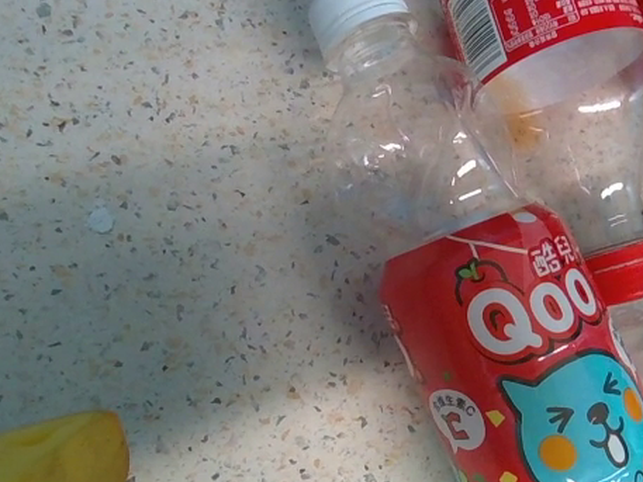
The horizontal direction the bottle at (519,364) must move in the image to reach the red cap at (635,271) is right.
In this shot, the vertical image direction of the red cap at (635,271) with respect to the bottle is up.
